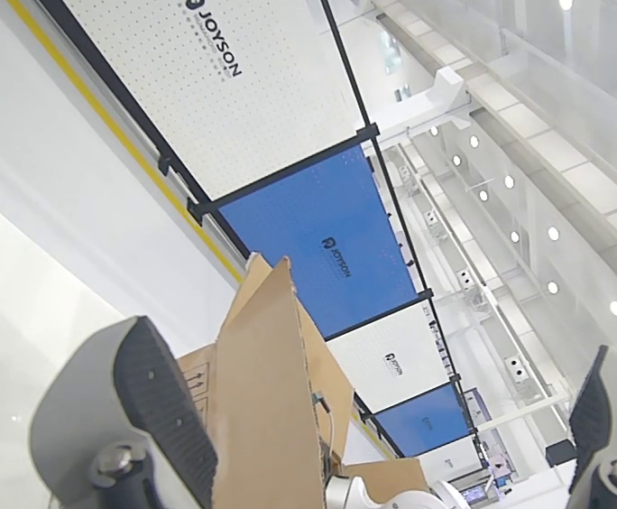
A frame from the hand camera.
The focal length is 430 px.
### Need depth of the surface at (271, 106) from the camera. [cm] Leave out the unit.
239

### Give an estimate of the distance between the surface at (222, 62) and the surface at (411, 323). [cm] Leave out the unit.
218

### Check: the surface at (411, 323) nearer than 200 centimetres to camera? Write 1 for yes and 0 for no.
0

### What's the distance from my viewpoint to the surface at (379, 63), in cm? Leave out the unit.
897

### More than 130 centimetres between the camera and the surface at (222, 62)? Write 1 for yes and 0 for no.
1

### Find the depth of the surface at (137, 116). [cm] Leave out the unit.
234

